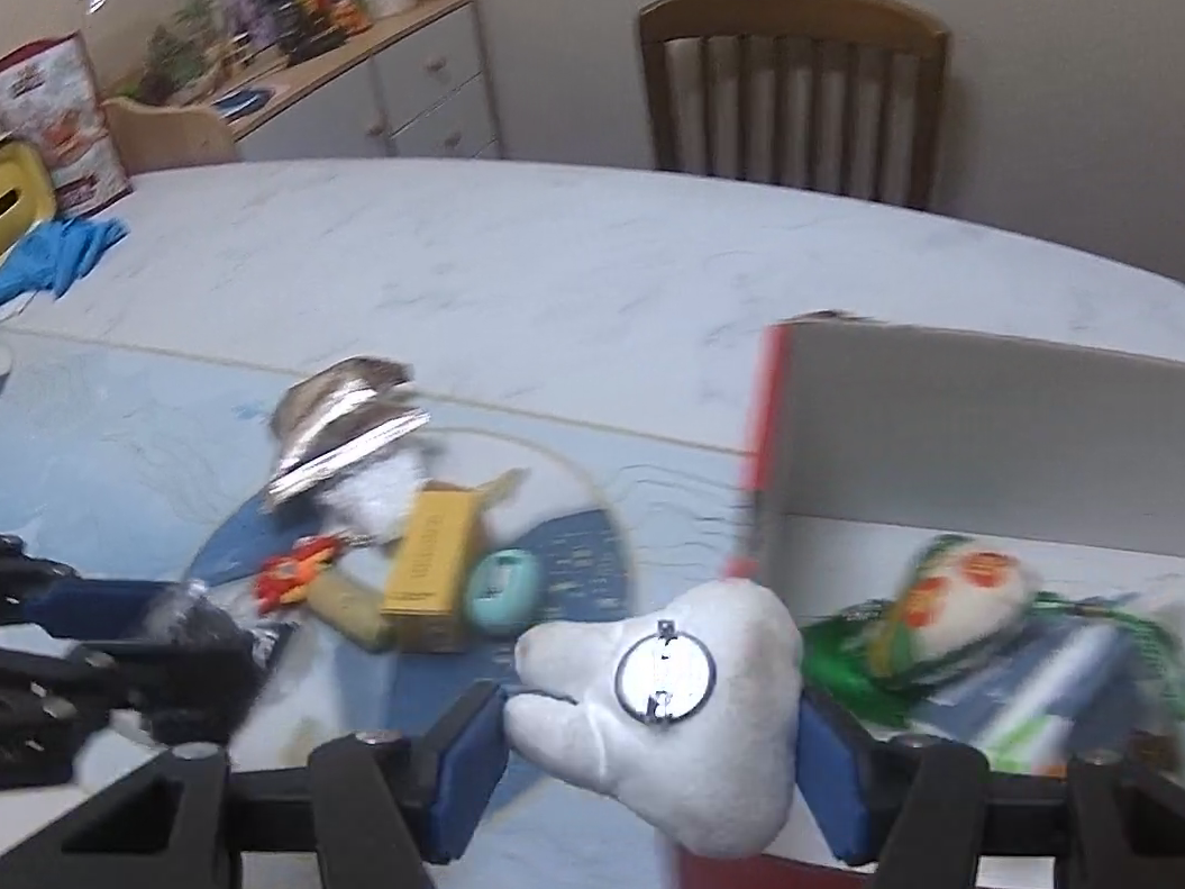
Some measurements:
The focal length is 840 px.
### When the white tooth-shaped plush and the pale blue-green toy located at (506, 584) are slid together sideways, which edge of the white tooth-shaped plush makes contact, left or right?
left

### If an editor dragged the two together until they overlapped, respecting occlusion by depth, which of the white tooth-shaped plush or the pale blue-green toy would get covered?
the pale blue-green toy

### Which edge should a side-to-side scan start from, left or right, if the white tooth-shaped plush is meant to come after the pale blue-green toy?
left

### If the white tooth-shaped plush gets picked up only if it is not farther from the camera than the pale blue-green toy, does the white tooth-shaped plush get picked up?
yes

